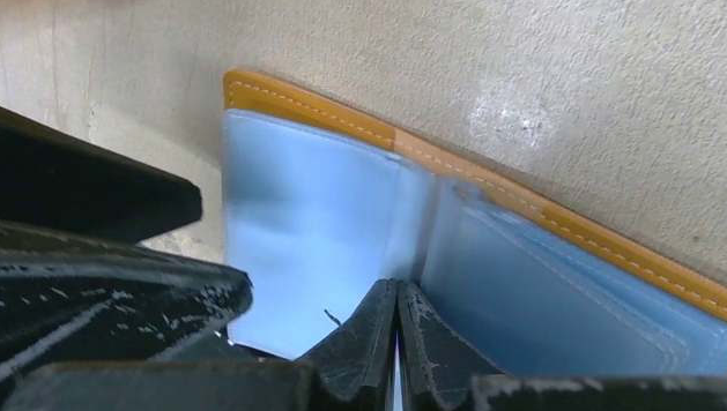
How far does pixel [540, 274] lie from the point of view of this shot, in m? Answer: 0.118 meters.
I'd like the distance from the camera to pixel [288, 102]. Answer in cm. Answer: 14.5 centimeters.
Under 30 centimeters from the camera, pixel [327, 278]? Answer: Yep.
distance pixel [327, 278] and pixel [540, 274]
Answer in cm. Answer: 6.7 centimeters.
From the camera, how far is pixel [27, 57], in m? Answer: 0.237 meters.
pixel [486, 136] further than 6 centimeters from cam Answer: Yep.
